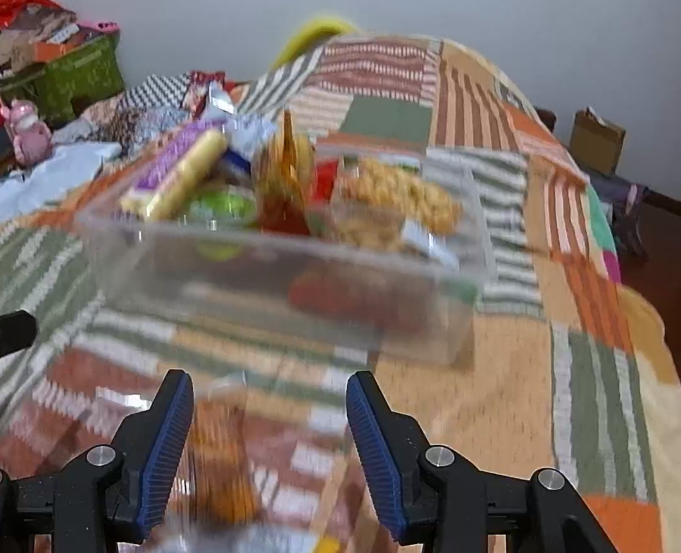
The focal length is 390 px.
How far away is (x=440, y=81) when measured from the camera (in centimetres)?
52.7

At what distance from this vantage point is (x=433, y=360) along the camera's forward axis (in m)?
0.229

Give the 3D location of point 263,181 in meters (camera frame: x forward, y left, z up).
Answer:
(0.229, 0.045, 0.058)

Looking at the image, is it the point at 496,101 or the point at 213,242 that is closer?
the point at 213,242

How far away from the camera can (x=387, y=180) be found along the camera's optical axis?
0.243 metres

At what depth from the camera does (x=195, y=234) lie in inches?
7.91

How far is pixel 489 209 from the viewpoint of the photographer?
391 mm

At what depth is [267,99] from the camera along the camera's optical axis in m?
0.537

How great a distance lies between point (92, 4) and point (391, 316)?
6.615ft

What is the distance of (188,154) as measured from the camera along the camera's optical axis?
0.250 metres

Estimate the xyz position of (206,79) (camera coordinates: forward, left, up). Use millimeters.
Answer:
(937, 348, 551)

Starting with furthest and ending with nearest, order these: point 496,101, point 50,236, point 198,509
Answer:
point 496,101
point 50,236
point 198,509

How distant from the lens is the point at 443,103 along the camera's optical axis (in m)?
0.501

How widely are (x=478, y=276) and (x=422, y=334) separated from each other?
0.051 metres

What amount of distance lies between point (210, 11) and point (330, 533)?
174.8cm

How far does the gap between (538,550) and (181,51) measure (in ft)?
6.176

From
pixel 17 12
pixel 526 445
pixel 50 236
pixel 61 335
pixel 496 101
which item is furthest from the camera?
pixel 17 12

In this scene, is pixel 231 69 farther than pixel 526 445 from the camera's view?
Yes

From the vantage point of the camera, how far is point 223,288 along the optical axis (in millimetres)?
226

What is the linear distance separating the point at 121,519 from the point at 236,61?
1.756 metres

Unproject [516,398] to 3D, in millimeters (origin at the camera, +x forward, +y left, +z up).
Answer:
(217, -111, -73)

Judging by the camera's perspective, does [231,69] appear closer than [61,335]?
No

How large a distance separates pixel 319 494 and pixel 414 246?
0.443 feet
